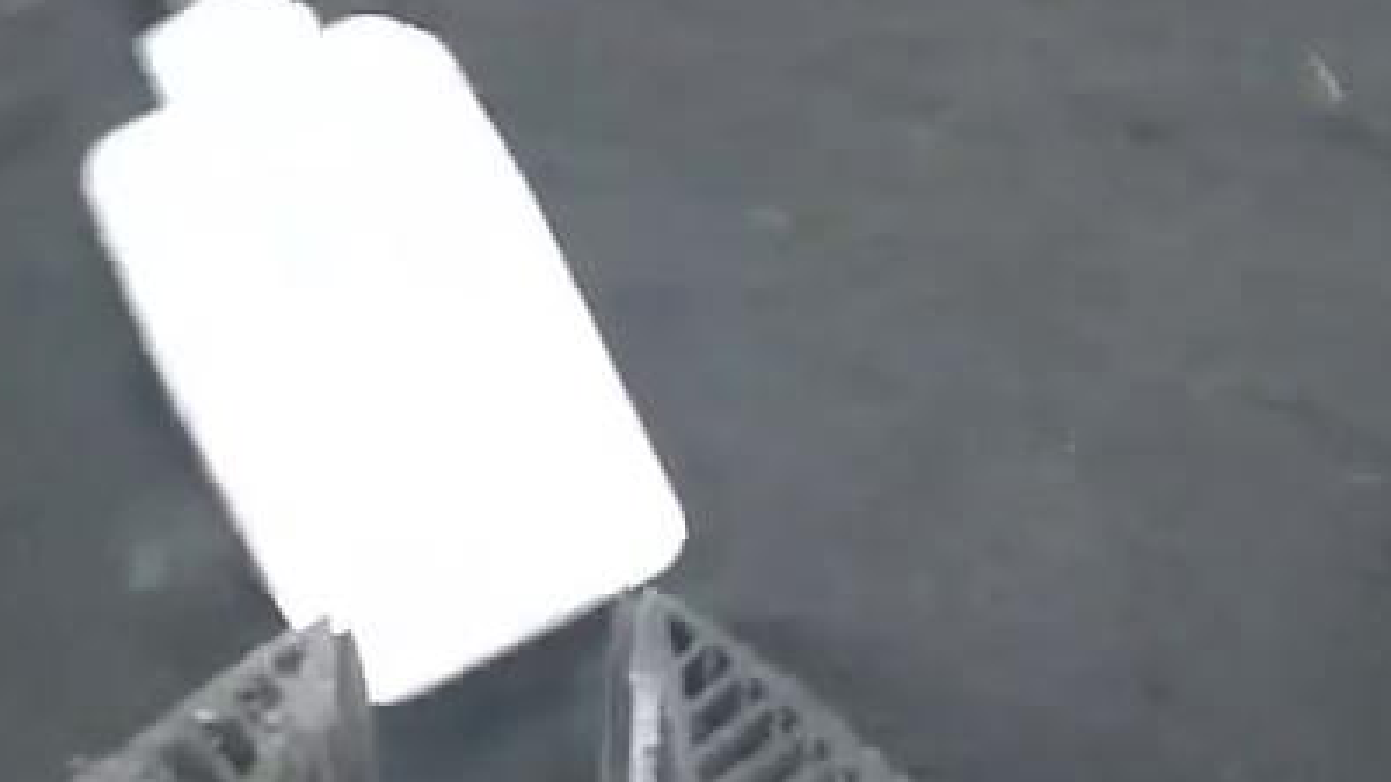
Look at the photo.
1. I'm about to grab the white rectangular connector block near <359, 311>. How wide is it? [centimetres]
3.6 cm
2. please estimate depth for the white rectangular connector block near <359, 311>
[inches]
5.4 in
